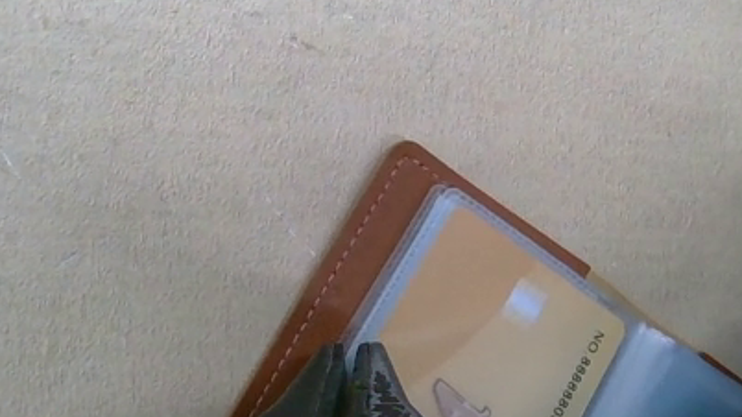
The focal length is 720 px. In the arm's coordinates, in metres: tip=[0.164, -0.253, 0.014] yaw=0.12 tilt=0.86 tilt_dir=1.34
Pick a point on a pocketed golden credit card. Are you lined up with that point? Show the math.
Pocketed golden credit card: pixel (501, 349)
Where the gripper would land if lowered vertically: (333, 352)
Gap right in the image: about 0.037 m
Gap up in the image: about 0.000 m
Image right, in the arm's axes = (cos(yaw), sin(yaw)) = (cos(0.12), sin(0.12)) = (0.993, 0.120)
Image up, in the arm's axes = (-sin(yaw), cos(yaw)) = (-0.120, 0.993)
Move = gap right * image right + gap up * image up = 0.037 * (0.993, 0.120) + 0.000 * (-0.120, 0.993) = (0.037, 0.004) m
Goal = tip + move = (0.164, -0.253) + (0.037, 0.004) = (0.201, -0.249) m
Length of the move = sqrt(0.037^2 + 0.004^2) = 0.037 m
Lined up (within 0.02 m)? 0.037 >= 0.02, so no
